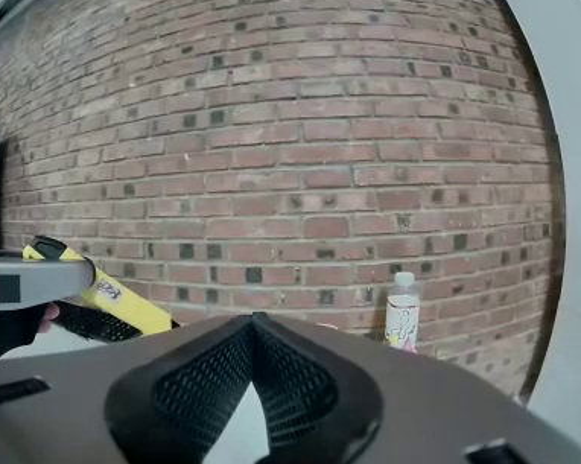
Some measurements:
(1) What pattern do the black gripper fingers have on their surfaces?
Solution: A grid of small holes
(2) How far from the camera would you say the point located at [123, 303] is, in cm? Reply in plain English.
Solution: The camera is separated from the point located at [123, 303] by 16.6 cm.
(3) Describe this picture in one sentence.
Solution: A wrist or gripper camera looks over a grey surface at a brick wall, with a bottle with a white cap standing in front of it and a yellow and black device at the left.
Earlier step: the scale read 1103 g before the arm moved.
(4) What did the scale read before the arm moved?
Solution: The scale read 1103 g.
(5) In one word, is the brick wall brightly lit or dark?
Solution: Bright
